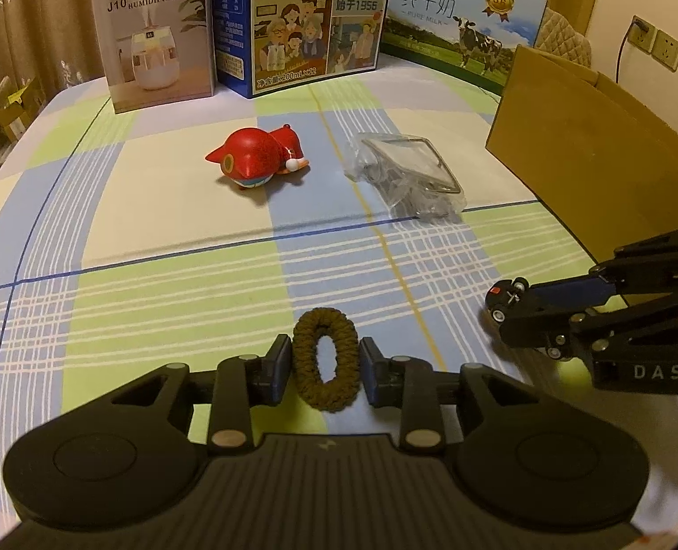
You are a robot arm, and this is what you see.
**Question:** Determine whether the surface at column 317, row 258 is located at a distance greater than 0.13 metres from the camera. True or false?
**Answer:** true

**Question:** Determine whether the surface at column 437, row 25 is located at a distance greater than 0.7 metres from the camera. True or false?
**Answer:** false

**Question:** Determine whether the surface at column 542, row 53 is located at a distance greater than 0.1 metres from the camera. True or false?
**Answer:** true

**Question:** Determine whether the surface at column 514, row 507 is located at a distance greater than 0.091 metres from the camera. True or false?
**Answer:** false

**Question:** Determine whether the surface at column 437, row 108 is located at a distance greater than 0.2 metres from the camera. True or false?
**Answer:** true

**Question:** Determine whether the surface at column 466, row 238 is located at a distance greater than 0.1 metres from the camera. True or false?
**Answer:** true

